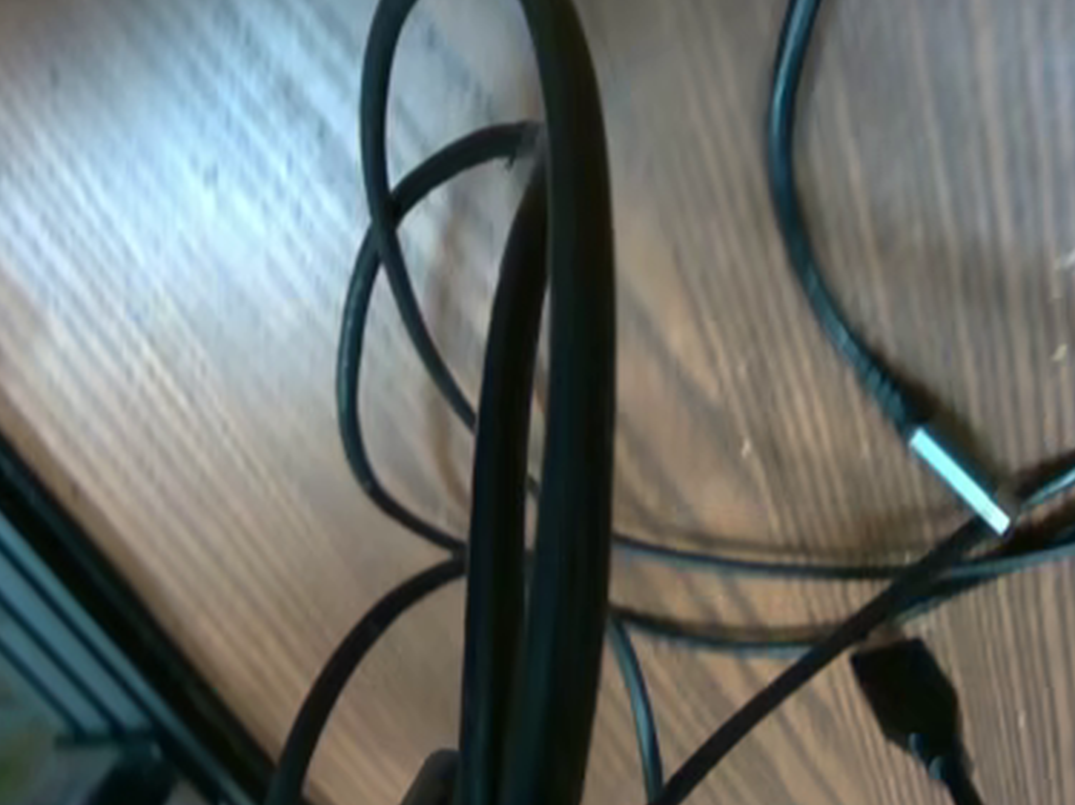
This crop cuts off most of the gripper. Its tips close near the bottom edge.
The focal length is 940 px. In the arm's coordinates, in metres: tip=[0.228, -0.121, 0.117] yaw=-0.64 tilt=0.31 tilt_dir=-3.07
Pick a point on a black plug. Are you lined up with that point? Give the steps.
Black plug: pixel (910, 694)
Spot straight below the gripper: (638, 270)
Error right in the image ≈ 0.080 m
Error up in the image ≈ -0.102 m
Image right, in the arm's axes = (cos(yaw), sin(yaw)) = (cos(-0.64), sin(-0.64)) = (0.802, -0.597)
Image up, in the arm's axes = (-sin(yaw), cos(yaw)) = (0.597, 0.802)
Move = error right × image right + error up × image up = 0.080 × (0.802, -0.597) + (-0.102) × (0.597, 0.802) = (0.003, -0.130) m
New position = tip + move = (0.228, -0.121) + (0.003, -0.130) = (0.231, -0.251) m
Length of the move = √(0.003² + (-0.130)²) = 0.130 m
Lined up (within 0.02 m)? 0.130 ≥ 0.02, so no
